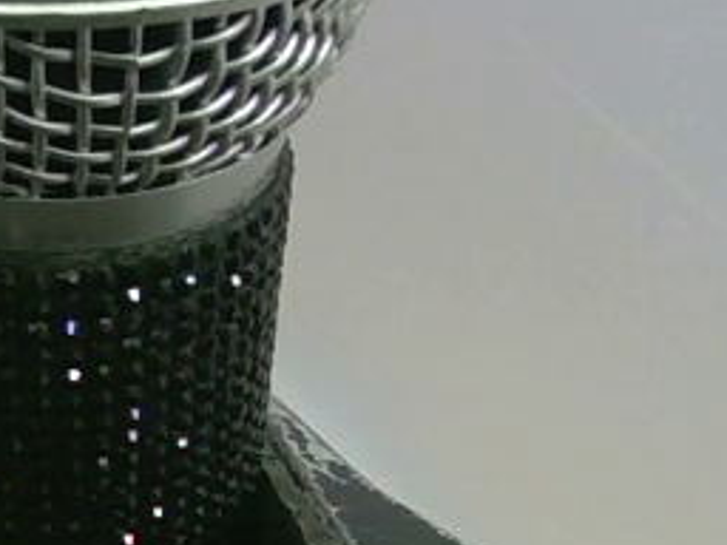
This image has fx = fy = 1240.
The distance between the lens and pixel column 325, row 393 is 68.9 centimeters.
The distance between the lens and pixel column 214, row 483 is 10.0 centimeters.
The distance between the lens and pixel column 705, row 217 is 55.0 centimeters.
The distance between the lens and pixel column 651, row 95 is 55.0 centimeters.
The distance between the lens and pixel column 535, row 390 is 61.5 centimeters.
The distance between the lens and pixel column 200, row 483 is 9.9 centimeters.
